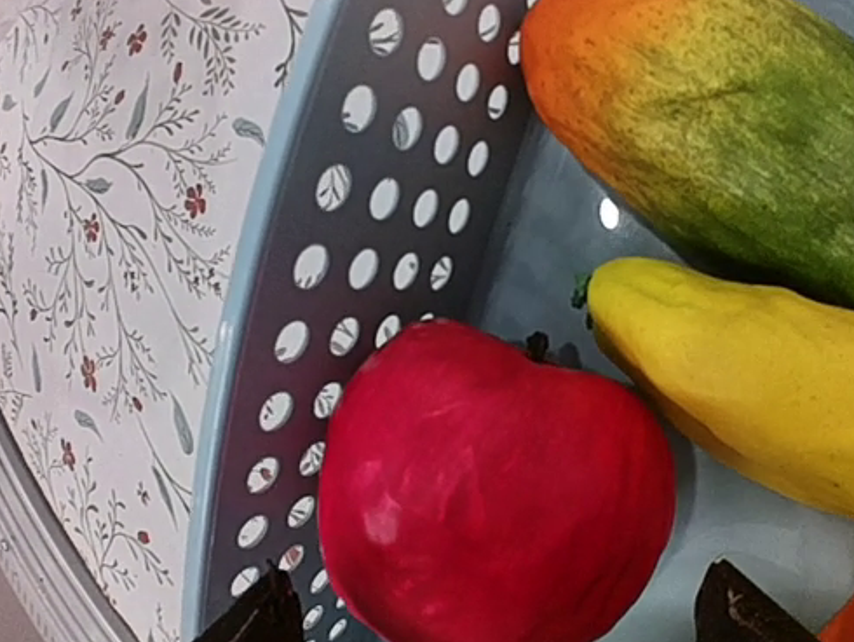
In 3D, how far are the fingertips from the perforated blue basket at pixel (x=413, y=192)? Roughly is fine.
81 millimeters
In 3D, how far are the fingertips from the red toy apple at pixel (x=499, y=482)? Roughly is fine.
24 millimeters
